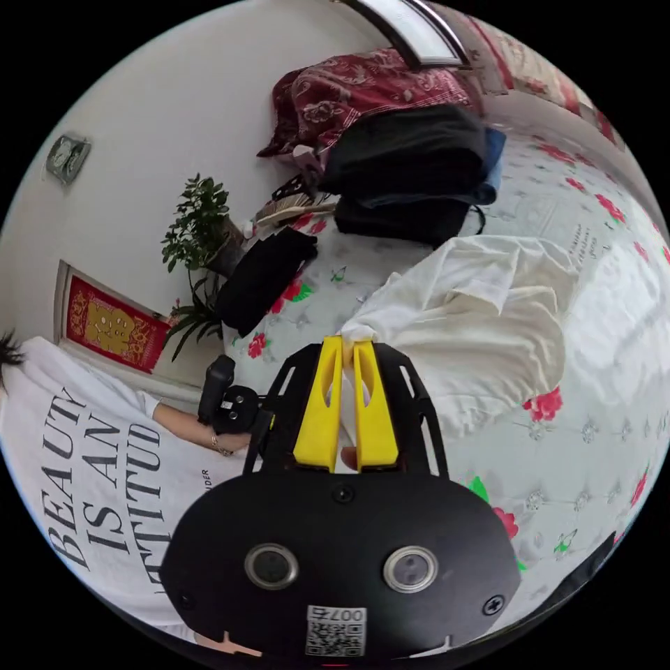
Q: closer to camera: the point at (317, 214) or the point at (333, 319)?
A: the point at (333, 319)
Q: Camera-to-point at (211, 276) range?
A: approx. 104.1 cm
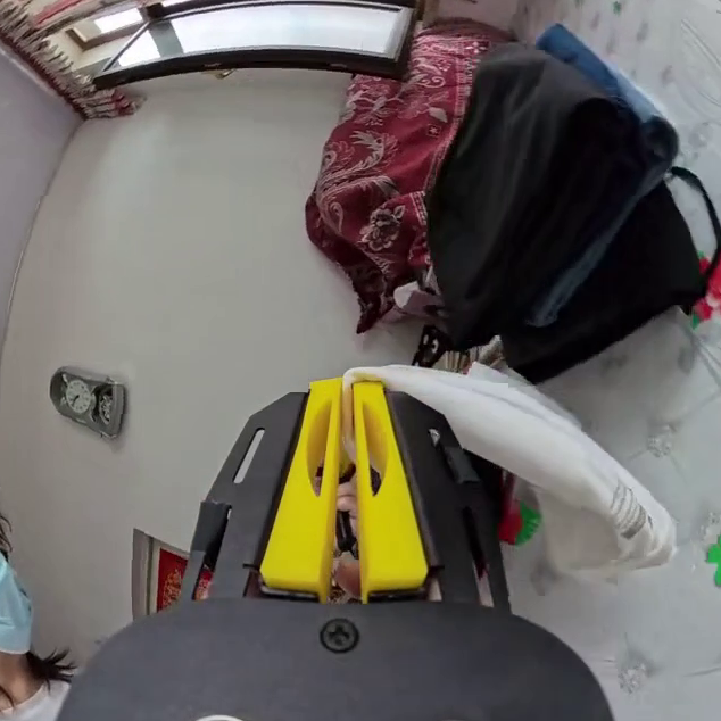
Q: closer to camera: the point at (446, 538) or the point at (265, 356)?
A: the point at (446, 538)
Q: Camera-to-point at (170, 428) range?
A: approx. 141.0 cm
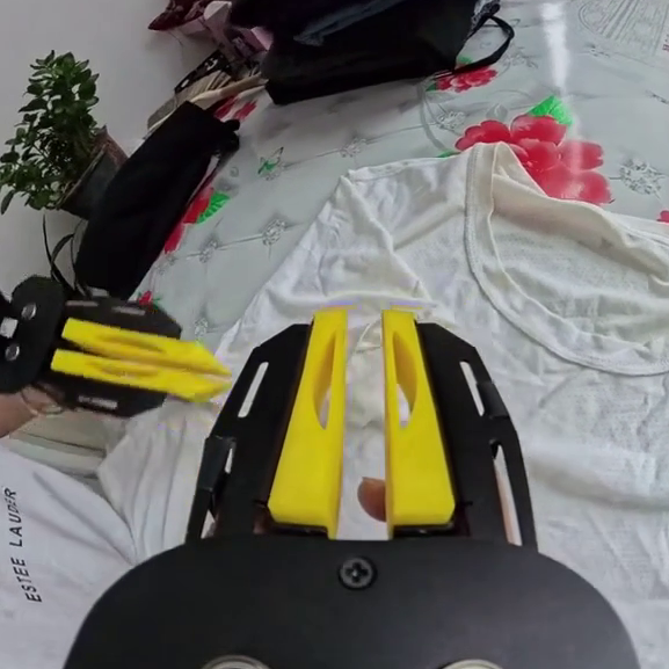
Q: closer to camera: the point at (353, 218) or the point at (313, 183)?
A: the point at (353, 218)
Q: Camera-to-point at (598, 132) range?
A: approx. 20.5 cm
